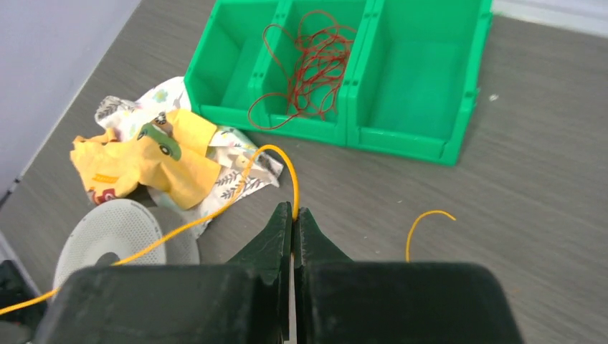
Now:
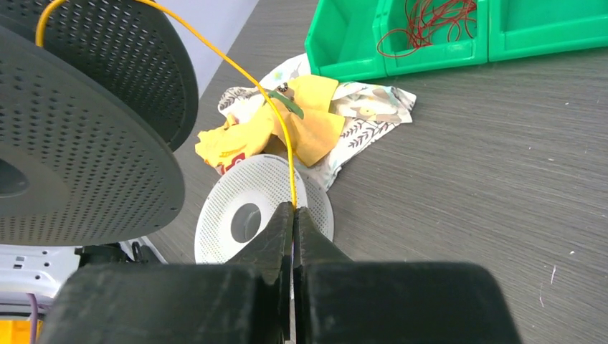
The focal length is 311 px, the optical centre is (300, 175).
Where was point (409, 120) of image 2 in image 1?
[277, 183]
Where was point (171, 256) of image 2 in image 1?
[38, 277]
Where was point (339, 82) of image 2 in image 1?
[217, 128]
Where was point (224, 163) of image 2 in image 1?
[96, 189]
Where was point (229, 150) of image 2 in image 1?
[103, 174]
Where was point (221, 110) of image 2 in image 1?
[99, 119]
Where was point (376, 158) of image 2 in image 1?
[244, 214]
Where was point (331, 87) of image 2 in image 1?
[209, 131]
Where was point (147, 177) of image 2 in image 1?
out of view
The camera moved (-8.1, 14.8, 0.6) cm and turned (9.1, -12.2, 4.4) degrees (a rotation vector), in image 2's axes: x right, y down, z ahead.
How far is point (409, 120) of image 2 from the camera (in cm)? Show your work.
Match in image 1: (277, 183)
Lens distortion: small
Without the rotation = (277, 183) rotated by (-9.1, 12.2, -4.4) degrees = (346, 233)
Disparity in y = 233 − 120 = 113 px
Pixels from centre = 233 − 175 = 58 px
Depth = (focal length × move down − pixels from centre × move ahead) / disparity = (311 × 14.8 − 58 × 0.6) / 113 = (4602.8 − 34.8) / 113 = 4568 / 113 = 40.4 cm
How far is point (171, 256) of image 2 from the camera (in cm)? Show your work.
Match in image 1: (38, 277)
Lens distortion: small
Without the rotation = (38, 277) rotated by (-9.1, 12.2, -4.4) degrees = (132, 333)
Disparity in y = 333 − 256 = 77 px
Pixels from centre = 333 − 175 = 158 px
Depth = (focal length × move down − pixels from centre × move ahead) / disparity = (311 × 14.8 − 158 × 0.6) / 77 = (4602.8 − 94.8) / 77 = 4508 / 77 = 58.5 cm
